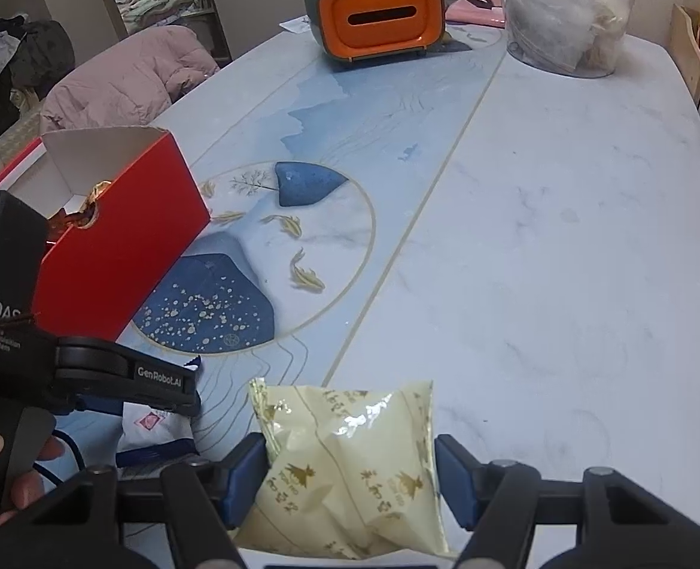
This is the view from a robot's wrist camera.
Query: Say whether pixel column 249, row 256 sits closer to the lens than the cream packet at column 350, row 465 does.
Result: no
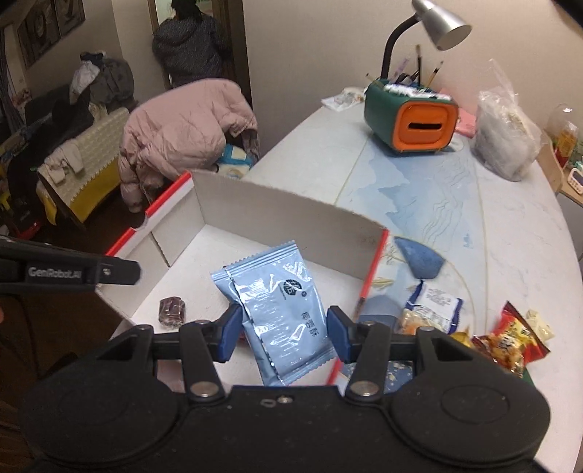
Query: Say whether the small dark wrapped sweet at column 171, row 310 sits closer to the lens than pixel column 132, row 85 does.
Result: yes
